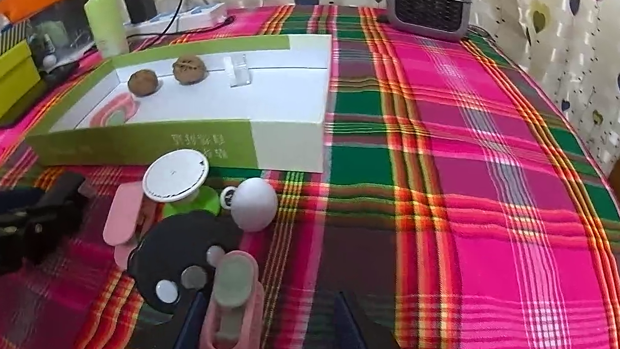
Input: The white disc located at <176, 174> — how wide is it in reality?
Output: 34 mm.
Input: Can you tell how far the white disc located at <176, 174> is from the camera?
Output: 144 mm.
